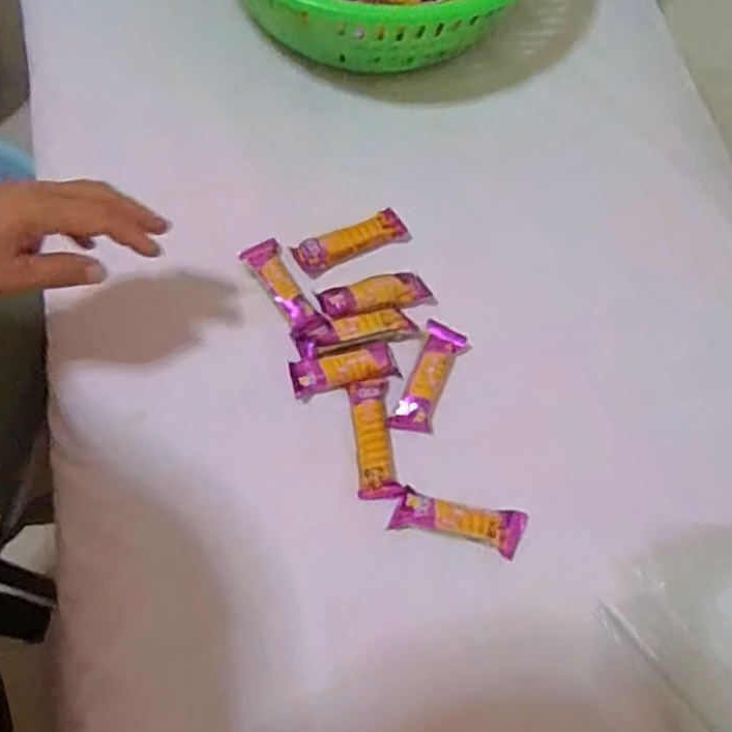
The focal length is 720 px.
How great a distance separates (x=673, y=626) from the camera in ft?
1.593

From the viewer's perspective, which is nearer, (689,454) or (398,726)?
(398,726)

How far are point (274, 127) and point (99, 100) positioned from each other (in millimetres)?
162

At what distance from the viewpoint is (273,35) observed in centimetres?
64.5

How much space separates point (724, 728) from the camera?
457mm

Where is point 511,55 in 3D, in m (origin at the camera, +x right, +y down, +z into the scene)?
(0.134, -0.289, 0.685)

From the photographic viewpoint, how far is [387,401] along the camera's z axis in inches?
21.23

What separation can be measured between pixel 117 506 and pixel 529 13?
58.3 cm

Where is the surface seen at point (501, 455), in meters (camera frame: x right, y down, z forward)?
(0.101, 0.067, 0.549)

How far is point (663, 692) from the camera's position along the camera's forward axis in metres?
0.467

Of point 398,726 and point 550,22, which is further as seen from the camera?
point 550,22

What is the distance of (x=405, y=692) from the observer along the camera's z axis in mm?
478

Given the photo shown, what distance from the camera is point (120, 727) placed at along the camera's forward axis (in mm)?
450

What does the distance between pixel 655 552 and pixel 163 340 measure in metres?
0.387

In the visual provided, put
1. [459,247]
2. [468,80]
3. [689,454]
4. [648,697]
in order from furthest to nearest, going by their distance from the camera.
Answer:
1. [468,80]
2. [459,247]
3. [689,454]
4. [648,697]

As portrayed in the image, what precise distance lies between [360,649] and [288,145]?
1.458 ft

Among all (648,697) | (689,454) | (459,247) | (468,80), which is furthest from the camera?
(468,80)

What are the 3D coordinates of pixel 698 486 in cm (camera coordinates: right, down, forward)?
(23.5, 8.6, 52.6)

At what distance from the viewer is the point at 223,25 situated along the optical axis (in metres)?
0.668

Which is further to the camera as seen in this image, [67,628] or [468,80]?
[468,80]

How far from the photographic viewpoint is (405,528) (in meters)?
0.511

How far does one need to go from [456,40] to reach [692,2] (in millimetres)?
247

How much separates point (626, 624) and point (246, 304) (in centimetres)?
36.1
